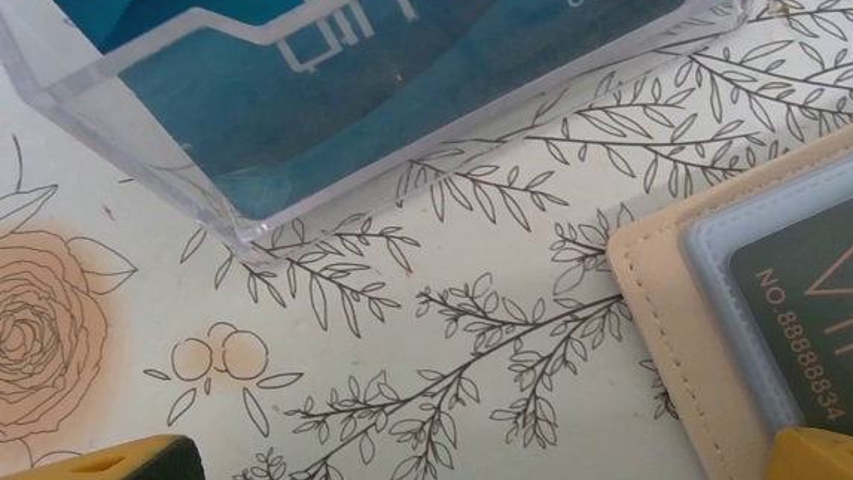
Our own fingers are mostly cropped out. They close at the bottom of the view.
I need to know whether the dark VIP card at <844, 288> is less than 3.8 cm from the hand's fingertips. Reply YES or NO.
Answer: NO
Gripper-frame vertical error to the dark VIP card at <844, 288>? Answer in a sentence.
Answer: The gripper's vertical error to the dark VIP card at <844, 288>, expressed in its own frame, is 2.6 cm up.
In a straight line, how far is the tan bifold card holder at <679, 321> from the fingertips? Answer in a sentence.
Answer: From the fingertips, the distance to the tan bifold card holder at <679, 321> comes to 4.2 cm.
